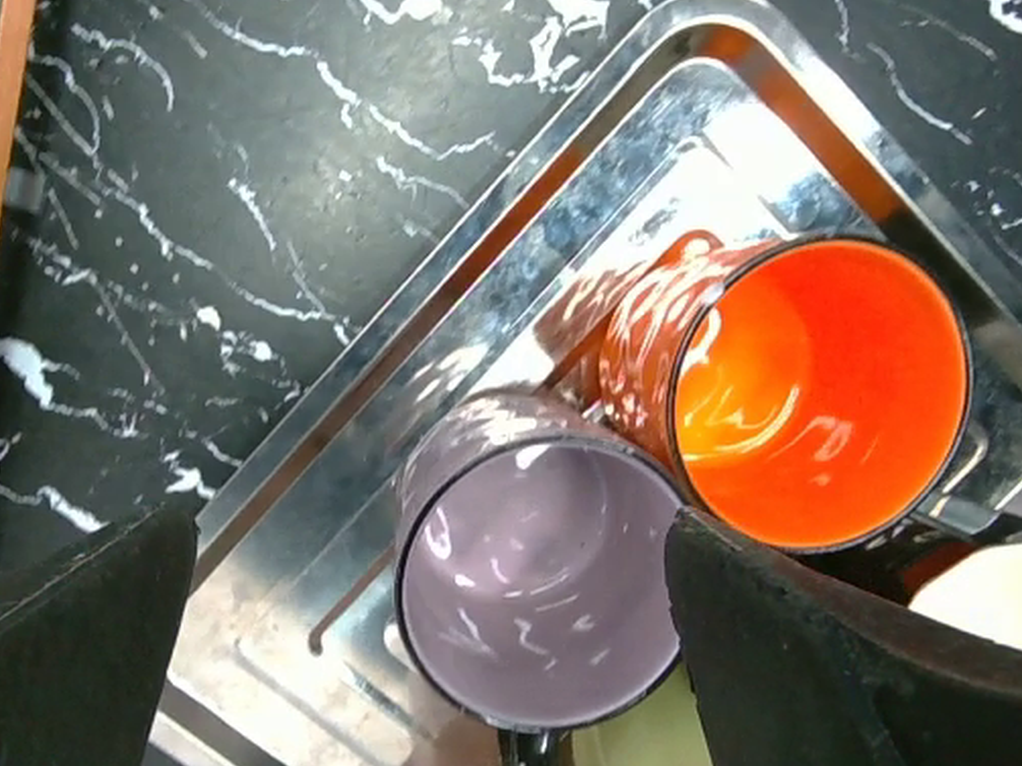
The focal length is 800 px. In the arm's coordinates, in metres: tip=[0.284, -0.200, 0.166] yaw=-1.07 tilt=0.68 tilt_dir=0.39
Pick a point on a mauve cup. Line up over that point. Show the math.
Mauve cup: at (537, 515)
Going straight down, the gripper lands at: (395, 392)
Error right in the picture ≈ 0.055 m
Error up in the picture ≈ -0.048 m
Picture right, in the arm's axes = (cos(yaw), sin(yaw)) = (cos(-1.07), sin(-1.07)) = (0.480, -0.877)
Picture up, in the arm's axes = (-sin(yaw), cos(yaw)) = (0.877, 0.480)
Move = error right × picture right + error up × picture up = 0.055 × (0.480, -0.877) + (-0.048) × (0.877, 0.480) = (-0.016, -0.071) m
New position = tip + move = (0.284, -0.200) + (-0.016, -0.071) = (0.268, -0.271) m
Distance to move = √((-0.016)² + (-0.071)²) = 0.073 m
Lined up already (within 0.02 m)? 0.073 ≥ 0.02, so no
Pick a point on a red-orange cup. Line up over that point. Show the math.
Red-orange cup: at (795, 372)
Going straight down, the gripper lands at: (395, 392)
Error right in the picture ≈ 0.143 m
Error up in the picture ≈ 0.009 m
Picture right, in the arm's axes = (cos(yaw), sin(yaw)) = (cos(-1.07), sin(-1.07)) = (0.480, -0.877)
Picture up, in the arm's axes = (-sin(yaw), cos(yaw)) = (0.877, 0.480)
Move = error right × picture right + error up × picture up = 0.143 × (0.480, -0.877) + 0.009 × (0.877, 0.480) = (0.077, -0.121) m
New position = tip + move = (0.284, -0.200) + (0.077, -0.121) = (0.361, -0.321) m
Distance to move = √(0.077² + (-0.121)²) = 0.143 m
Lined up already (within 0.02 m)? 0.143 ≥ 0.02, so no
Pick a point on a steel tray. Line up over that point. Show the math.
Steel tray: at (714, 122)
Going straight down, the gripper lands at: (395, 392)
Error right in the picture ≈ 0.114 m
Error up in the picture ≈ 0.097 m
Picture right, in the arm's axes = (cos(yaw), sin(yaw)) = (cos(-1.07), sin(-1.07)) = (0.480, -0.877)
Picture up, in the arm's axes = (-sin(yaw), cos(yaw)) = (0.877, 0.480)
Move = error right × picture right + error up × picture up = 0.114 × (0.480, -0.877) + 0.097 × (0.877, 0.480) = (0.140, -0.053) m
New position = tip + move = (0.284, -0.200) + (0.140, -0.053) = (0.424, -0.253) m
Distance to move = √(0.140² + (-0.053)²) = 0.150 m
Lined up already (within 0.02 m)? 0.150 ≥ 0.02, so no
